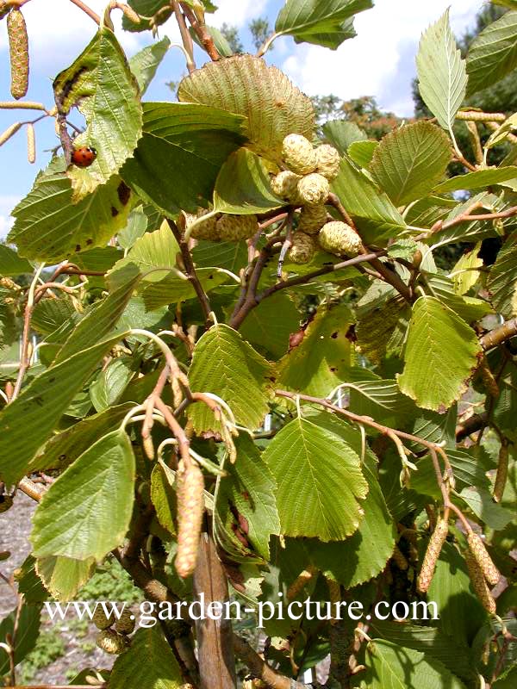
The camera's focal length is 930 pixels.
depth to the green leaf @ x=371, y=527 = 29 cm
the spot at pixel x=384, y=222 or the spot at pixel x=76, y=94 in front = The spot at pixel x=76, y=94
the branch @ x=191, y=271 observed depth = 25 cm
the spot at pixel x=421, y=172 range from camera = 27 cm
